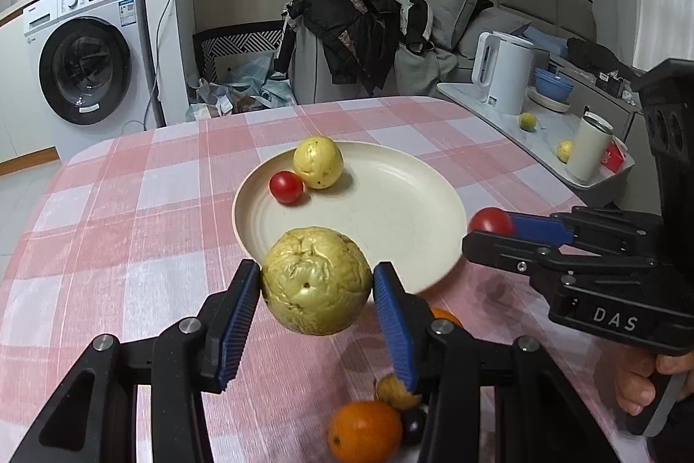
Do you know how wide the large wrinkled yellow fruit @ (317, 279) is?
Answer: around 4.2 cm
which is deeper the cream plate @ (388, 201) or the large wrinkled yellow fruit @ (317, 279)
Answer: the cream plate
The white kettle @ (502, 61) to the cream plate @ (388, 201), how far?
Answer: around 69.3 cm
